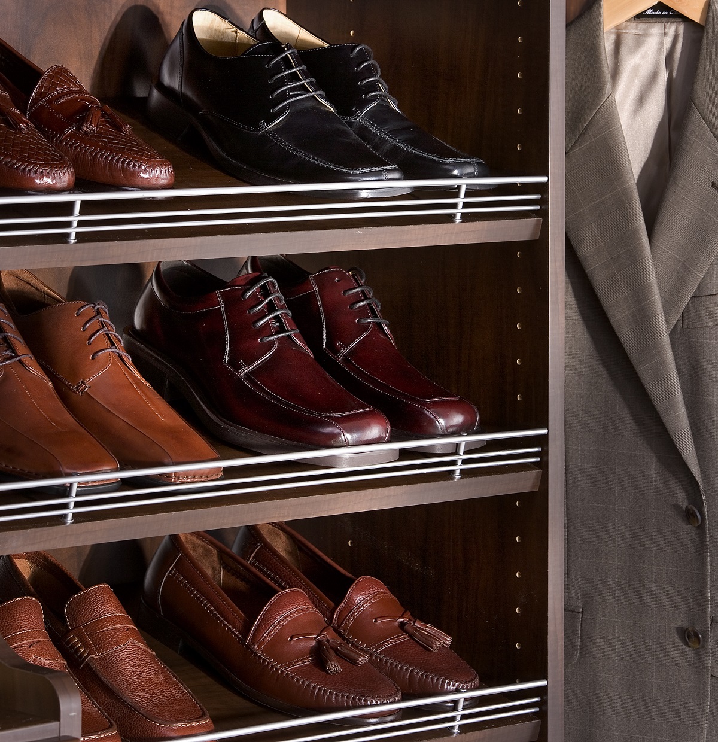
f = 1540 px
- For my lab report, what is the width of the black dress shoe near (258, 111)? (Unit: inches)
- About 4.5 in.
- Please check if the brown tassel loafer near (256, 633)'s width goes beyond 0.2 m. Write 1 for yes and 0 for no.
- 0
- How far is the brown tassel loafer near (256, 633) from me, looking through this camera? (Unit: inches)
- About 52.2 in.
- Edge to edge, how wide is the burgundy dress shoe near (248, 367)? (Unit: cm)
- About 12.0 cm.
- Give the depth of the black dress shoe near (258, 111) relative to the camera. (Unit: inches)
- About 51.0 in.
